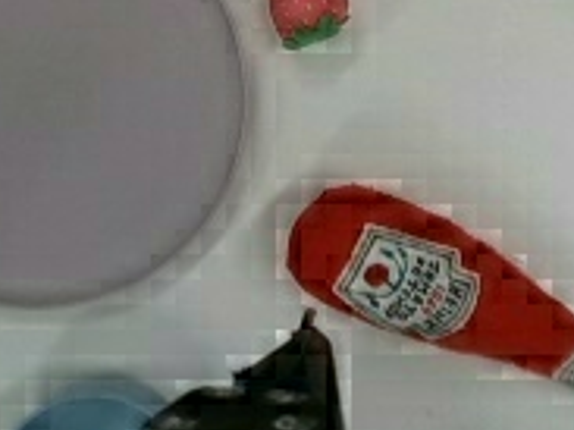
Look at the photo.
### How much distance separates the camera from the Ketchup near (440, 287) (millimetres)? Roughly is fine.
552 mm.

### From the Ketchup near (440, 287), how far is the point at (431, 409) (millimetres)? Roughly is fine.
85 mm.

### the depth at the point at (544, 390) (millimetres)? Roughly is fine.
594 mm.

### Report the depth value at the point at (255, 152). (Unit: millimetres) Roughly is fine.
591 mm.

